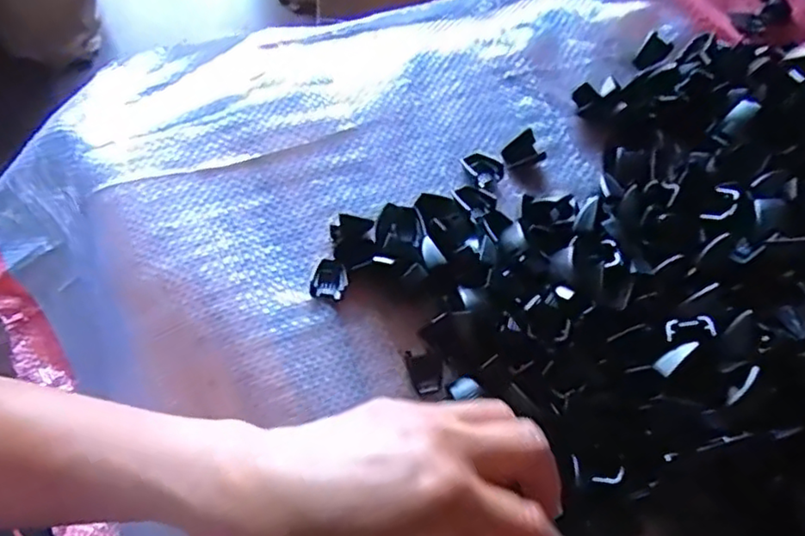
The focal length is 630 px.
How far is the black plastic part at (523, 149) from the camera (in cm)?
37.5
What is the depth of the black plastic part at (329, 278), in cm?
33.8
